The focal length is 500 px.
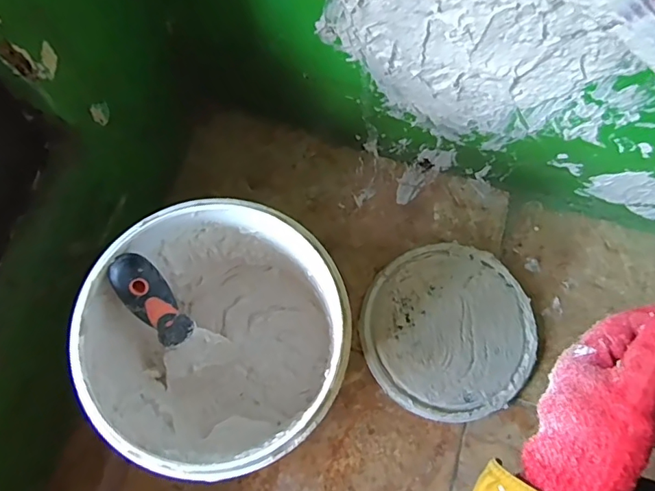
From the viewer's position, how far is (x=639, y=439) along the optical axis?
0.28 metres

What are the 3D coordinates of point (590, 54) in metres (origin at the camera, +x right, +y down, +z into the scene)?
(0.195, -0.142, 0.376)

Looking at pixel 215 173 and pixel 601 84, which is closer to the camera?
pixel 601 84

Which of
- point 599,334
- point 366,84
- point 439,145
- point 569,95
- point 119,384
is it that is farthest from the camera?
point 439,145

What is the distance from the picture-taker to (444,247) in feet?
1.78

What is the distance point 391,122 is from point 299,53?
0.392 ft

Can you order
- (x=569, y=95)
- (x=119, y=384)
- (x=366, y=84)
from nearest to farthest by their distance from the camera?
(x=119, y=384), (x=569, y=95), (x=366, y=84)

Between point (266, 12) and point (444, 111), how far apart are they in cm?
19.0

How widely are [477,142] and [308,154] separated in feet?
0.61

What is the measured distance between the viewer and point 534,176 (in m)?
0.58

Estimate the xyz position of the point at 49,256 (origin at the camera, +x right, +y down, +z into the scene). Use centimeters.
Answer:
(-21.5, 0.8, 38.7)

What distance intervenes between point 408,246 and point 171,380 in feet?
0.91

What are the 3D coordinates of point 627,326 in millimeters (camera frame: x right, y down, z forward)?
(190, 52, 322)

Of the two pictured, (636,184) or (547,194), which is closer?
(636,184)

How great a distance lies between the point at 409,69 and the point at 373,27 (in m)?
0.05

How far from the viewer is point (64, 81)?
33.8 centimetres

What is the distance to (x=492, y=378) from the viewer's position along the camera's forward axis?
50.7cm

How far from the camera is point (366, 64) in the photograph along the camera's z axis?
0.46 metres

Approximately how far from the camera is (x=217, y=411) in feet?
1.60

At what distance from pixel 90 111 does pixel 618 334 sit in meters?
0.40

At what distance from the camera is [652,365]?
28.6 cm

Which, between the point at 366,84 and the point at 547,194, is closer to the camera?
the point at 366,84

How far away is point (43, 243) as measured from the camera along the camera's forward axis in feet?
1.25
